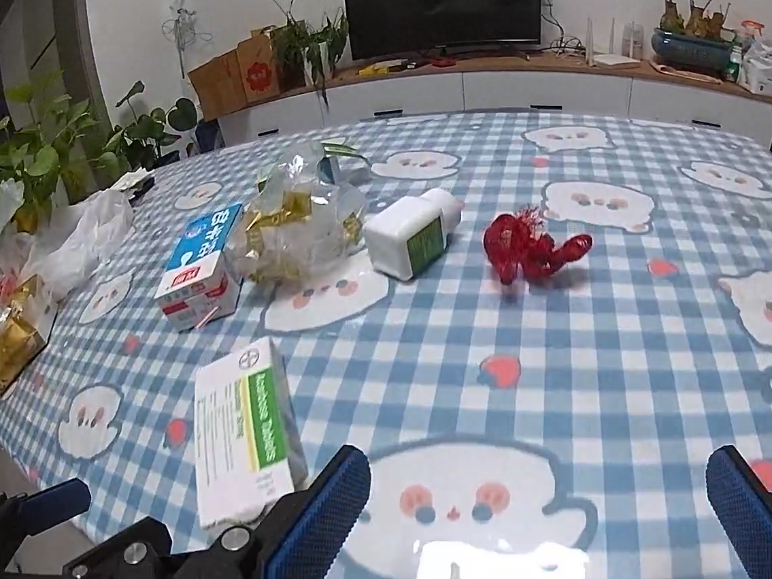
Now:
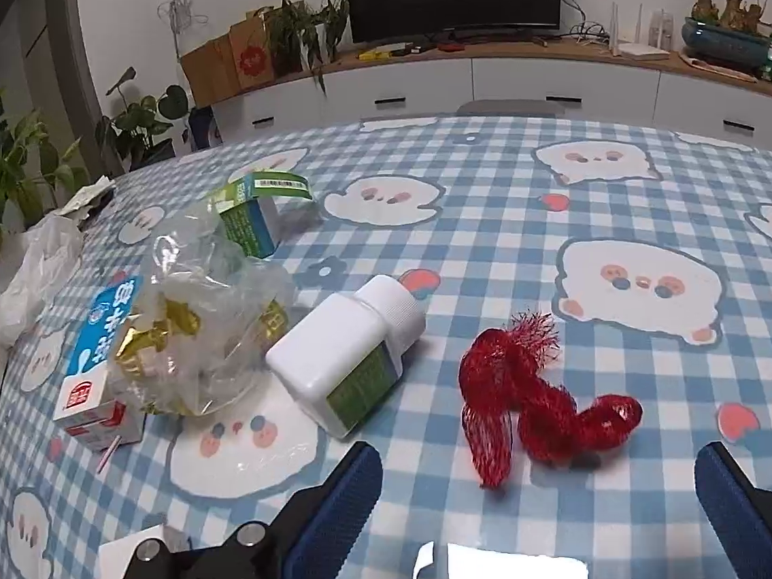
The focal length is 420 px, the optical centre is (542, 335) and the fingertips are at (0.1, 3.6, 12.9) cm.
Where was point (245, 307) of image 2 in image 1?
[339, 209]
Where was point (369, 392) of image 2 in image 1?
[428, 251]
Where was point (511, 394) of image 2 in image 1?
[516, 247]
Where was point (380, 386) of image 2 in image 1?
[434, 249]
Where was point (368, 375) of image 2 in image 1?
[429, 238]
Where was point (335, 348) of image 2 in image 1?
[412, 215]
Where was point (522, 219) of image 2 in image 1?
[517, 172]
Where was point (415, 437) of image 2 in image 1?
[455, 277]
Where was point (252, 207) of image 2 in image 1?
[325, 163]
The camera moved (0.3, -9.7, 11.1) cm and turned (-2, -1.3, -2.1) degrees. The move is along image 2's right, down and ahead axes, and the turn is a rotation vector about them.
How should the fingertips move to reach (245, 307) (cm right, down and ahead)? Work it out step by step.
Same point in image 1: (339, 209)
Lens distortion: too large to triangulate
Estimated depth ≈ 16.9 cm
Right of the camera ≈ -14.7 cm
Down from the camera ≈ -1.4 cm
Offset = (right, down, depth) − fingertips = (-14.7, -1.4, 16.9) − (0.1, 3.6, 12.9) = (-14.8, -5.0, 4.0) cm
Would the fingertips close on that exact spot? no
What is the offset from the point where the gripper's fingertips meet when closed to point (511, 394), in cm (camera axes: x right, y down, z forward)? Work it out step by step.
Same point in image 1: (516, 247)
Lens distortion: small
With the camera's turn undone = (516, 247) rotated by (2, 1.3, 2.1) degrees = (529, 231)
Shift in y = 231 − 394 = -163 px
Pixels from centre = 231 − 335 = -104 px
Depth = (focal length × move down − pixels from centre × move ahead) / shift = (420 × (-9.7) − (-104) × 11.1) / (-163) = (-4074 − (-1154.4)) / (-163) = -2919.6 / (-163) = 17.9 cm
Right of the camera = (x − centre x) × depth / focal length = (511 − 542) × 17.9 / 420 = -1.3 cm
Down from the camera = (y − centre y) × depth / focal length = (394 − 335) × 17.9 / 420 = 2.5 cm
Offset = (right, down, depth) − fingertips = (-1.3, 2.5, 17.9) − (0.1, 3.6, 12.9) = (-1.4, -1.1, 5.0) cm
Would the fingertips close on that exact spot? no
